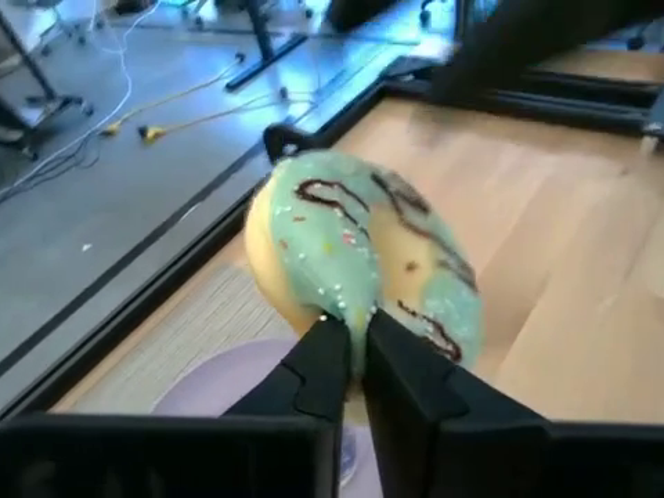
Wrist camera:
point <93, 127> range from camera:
2931 mm.
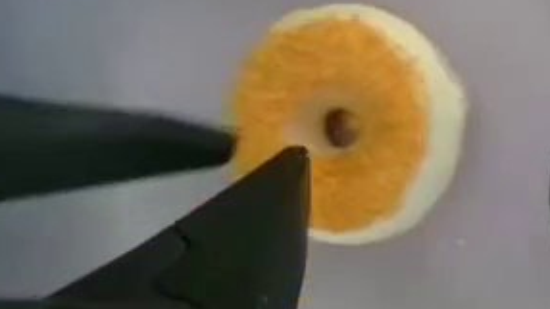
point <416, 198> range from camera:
120 mm.
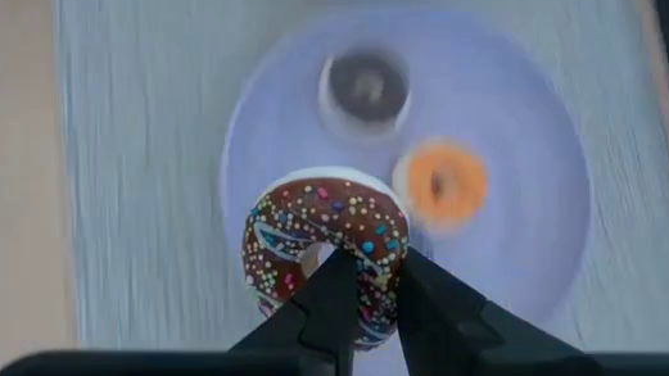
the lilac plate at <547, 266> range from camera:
232 mm.
